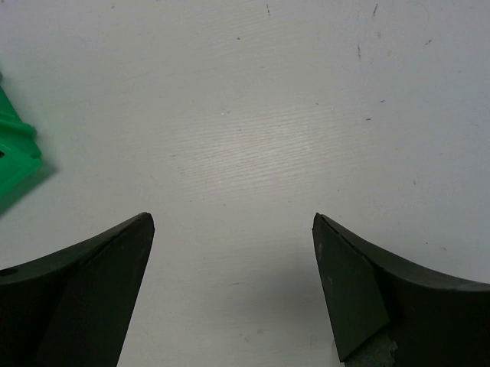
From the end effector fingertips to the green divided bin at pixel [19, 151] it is 28.2 cm.
